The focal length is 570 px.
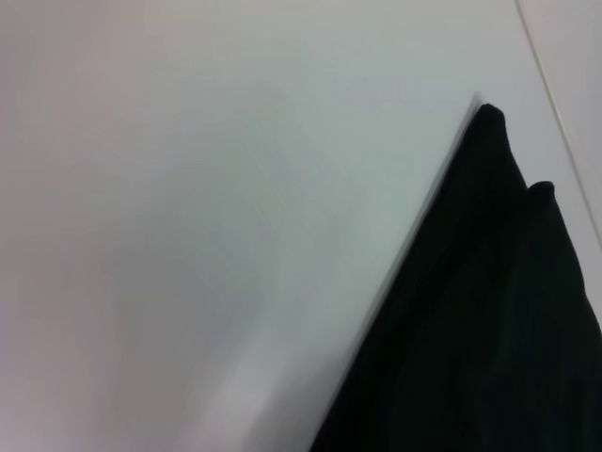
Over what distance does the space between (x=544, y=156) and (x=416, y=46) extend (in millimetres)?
133

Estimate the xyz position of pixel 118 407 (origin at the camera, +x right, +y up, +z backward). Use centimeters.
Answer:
(-4.2, -4.3, -13.9)

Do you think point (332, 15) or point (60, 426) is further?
point (332, 15)

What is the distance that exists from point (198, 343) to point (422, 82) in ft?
0.483

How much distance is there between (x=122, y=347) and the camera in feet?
0.460

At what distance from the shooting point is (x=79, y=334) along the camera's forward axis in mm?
132

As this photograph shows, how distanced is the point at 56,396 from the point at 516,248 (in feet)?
0.666

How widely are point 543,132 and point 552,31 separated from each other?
0.061 m

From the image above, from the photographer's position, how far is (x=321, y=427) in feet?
0.628

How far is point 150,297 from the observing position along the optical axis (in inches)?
5.74

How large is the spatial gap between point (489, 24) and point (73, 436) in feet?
0.835

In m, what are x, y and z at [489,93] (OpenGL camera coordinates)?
(0.095, 0.066, -0.282)

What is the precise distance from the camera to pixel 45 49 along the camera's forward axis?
0.128m

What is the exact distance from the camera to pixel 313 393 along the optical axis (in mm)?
189

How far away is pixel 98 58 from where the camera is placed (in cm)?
13.7

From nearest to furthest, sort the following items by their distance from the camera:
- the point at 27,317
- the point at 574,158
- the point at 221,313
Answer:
1. the point at 27,317
2. the point at 221,313
3. the point at 574,158

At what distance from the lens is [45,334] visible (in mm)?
127

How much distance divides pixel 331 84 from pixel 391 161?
4.3cm

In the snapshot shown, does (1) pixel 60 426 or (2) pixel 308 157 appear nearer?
(1) pixel 60 426

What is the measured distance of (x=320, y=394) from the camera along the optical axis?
7.54 inches

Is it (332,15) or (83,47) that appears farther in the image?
(332,15)

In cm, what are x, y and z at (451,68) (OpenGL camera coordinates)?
(6.9, 7.1, -25.6)

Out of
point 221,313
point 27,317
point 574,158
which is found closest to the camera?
point 27,317
